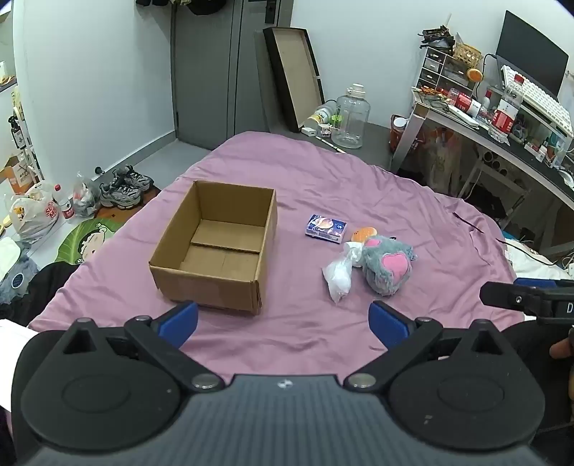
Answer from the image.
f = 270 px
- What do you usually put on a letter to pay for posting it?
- A postage stamp
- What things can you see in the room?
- There's a bed with an open cardboard box, a small blue packet and soft toys on it, plus a desk with a monitor, a big clear jar, shoes and some bags on the floor.
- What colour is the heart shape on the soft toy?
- The heart shape is pink.
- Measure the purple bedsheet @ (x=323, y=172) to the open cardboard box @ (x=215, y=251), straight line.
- Around 34.9 cm
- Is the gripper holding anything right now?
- No, nothing
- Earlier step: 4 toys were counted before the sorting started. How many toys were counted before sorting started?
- 4 toys were counted before sorting started.
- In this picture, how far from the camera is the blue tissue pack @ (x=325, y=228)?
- Around 49.3 cm
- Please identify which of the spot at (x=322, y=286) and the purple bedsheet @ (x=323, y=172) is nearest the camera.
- The spot at (x=322, y=286)
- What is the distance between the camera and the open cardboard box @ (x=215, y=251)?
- Around 45.5 cm
